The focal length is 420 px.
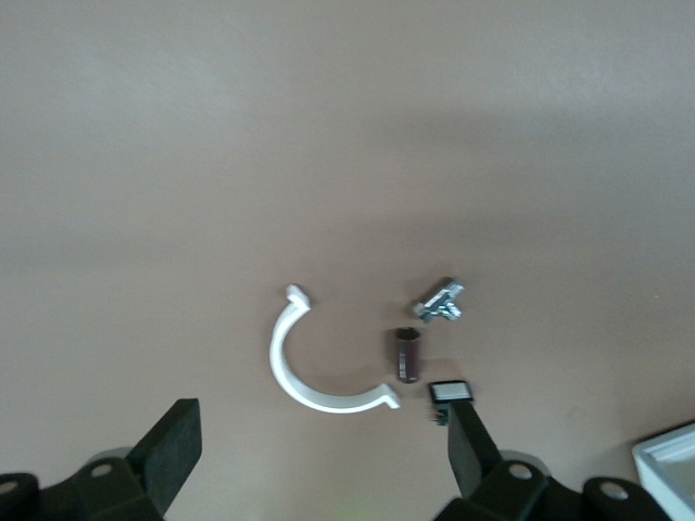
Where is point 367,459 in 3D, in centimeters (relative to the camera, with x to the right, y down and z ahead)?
(2.3, 26.6, 57.4)

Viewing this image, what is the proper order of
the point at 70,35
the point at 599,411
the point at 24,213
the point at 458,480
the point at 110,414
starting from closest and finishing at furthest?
the point at 458,480
the point at 70,35
the point at 24,213
the point at 110,414
the point at 599,411

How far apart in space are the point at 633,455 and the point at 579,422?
8.7 cm

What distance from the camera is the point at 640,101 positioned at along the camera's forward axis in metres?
0.42

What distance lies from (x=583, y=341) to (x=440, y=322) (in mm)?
187

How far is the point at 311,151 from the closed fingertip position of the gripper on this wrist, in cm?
31.7

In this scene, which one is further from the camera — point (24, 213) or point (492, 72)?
point (24, 213)

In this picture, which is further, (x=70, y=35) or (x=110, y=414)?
(x=110, y=414)

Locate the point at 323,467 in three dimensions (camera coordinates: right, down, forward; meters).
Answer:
(-0.038, 0.277, 0.575)

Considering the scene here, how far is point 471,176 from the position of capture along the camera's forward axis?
0.44m

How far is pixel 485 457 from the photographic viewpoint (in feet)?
0.38

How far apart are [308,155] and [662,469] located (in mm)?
593

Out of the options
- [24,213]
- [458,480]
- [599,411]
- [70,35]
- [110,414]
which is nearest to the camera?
[458,480]

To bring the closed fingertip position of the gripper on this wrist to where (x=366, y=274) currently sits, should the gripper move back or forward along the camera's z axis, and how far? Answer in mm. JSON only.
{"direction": "forward", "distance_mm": 313}

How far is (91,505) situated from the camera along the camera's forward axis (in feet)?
0.30

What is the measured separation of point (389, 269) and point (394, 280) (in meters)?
0.01

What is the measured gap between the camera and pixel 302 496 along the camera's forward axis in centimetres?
59.2

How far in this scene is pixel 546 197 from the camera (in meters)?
0.45

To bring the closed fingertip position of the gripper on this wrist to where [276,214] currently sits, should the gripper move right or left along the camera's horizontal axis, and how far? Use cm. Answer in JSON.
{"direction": "left", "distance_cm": 6.9}

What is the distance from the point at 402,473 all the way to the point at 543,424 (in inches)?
8.06

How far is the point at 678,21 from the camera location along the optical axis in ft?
1.31

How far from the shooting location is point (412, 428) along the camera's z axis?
0.56 m

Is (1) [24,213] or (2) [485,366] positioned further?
(2) [485,366]

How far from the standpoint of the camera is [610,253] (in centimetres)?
48.2

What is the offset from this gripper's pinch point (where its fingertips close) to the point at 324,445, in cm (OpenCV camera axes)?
(-2.6, 17.9, 39.7)

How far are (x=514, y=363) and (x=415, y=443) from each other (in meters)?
0.17

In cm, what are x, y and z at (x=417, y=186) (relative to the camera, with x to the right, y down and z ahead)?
(7.0, -8.3, 44.4)
